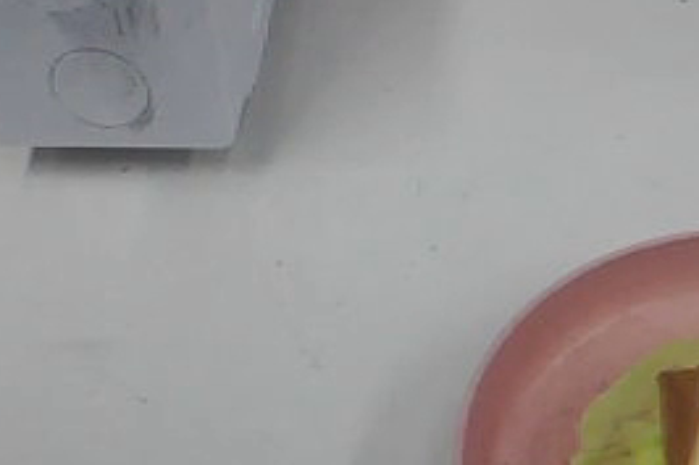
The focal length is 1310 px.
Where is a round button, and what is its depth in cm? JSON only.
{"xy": [98, 85], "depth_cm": 49.0}
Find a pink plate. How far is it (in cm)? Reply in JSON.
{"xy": [689, 287], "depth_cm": 46.6}
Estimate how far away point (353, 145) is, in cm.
54.0
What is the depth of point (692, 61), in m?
0.579
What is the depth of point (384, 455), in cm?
43.7
